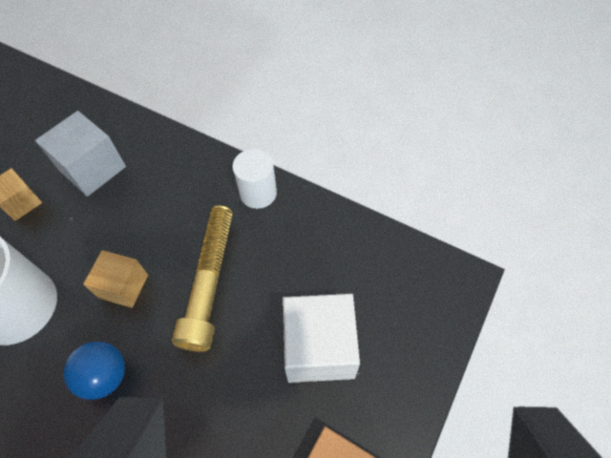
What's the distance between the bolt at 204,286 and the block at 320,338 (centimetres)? 11.2 centimeters
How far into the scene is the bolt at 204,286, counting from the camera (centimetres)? 40.9 centimeters
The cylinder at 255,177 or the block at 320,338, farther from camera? the cylinder
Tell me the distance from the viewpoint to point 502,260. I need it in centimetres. 113.7 centimeters
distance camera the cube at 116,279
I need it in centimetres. 40.6 centimeters
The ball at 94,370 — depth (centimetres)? 36.2 centimeters
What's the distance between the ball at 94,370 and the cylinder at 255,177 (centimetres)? 19.9 centimeters
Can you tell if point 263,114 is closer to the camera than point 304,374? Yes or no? no
